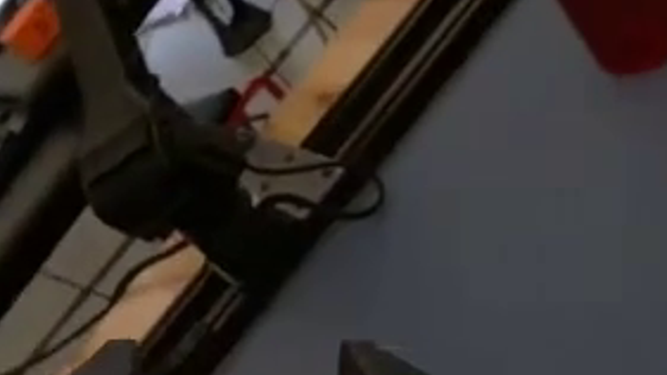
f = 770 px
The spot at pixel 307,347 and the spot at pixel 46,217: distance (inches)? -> 16.7 inches
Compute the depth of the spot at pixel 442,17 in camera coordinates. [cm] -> 62.4 centimetres
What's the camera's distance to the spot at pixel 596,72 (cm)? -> 49.9 centimetres
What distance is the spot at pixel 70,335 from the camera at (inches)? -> 26.9 inches
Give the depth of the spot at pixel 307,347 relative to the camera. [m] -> 0.492 metres
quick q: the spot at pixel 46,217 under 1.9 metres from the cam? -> Yes
